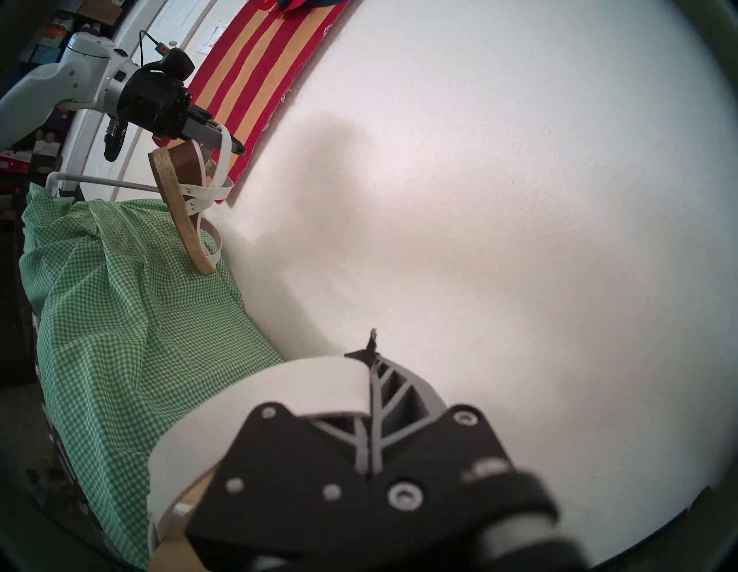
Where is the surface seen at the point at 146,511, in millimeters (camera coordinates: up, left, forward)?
(-193, 183, 176)

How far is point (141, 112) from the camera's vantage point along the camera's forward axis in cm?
28.4

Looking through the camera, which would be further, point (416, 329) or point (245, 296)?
point (245, 296)

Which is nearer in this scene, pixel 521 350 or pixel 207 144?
pixel 207 144

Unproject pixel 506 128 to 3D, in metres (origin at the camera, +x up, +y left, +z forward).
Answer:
(0.219, -0.203, 0.375)

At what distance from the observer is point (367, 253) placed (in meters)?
0.46

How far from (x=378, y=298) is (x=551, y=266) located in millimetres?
253

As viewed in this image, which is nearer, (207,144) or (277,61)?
(207,144)

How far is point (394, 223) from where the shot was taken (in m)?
0.44

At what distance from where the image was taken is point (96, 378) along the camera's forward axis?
0.23 m

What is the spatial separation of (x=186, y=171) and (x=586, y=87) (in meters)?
0.55

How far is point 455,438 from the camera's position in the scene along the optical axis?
68 millimetres

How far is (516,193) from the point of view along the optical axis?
37.3 cm

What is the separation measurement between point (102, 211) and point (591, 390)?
0.77 meters

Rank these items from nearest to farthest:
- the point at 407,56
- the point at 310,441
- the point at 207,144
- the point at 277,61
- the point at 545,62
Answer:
the point at 310,441, the point at 207,144, the point at 545,62, the point at 407,56, the point at 277,61

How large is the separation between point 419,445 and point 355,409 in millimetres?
26

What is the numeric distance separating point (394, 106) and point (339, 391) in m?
0.48

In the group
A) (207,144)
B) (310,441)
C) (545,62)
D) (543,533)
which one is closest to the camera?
(543,533)

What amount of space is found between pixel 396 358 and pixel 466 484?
0.40 metres

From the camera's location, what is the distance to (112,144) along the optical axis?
0.30 metres

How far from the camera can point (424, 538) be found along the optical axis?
0.04m

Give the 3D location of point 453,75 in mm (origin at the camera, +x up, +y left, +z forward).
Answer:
(321, -139, 402)

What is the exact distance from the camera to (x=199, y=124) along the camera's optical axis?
0.983 feet
